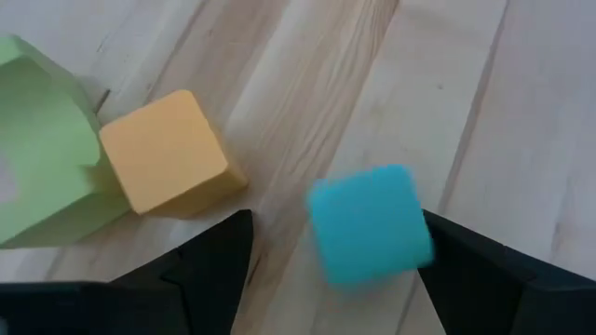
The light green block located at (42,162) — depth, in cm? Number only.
10.0
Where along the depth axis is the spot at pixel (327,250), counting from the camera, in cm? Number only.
7.7
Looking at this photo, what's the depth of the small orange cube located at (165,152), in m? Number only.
0.082
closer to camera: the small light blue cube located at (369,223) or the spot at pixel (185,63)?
small light blue cube located at (369,223)
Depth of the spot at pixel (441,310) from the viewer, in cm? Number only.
8.4
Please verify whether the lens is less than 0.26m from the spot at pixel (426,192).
yes
